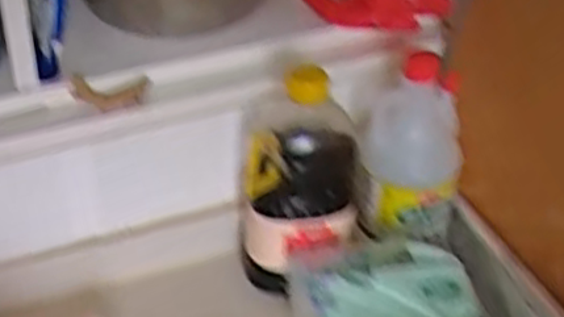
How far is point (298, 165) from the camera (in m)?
0.690
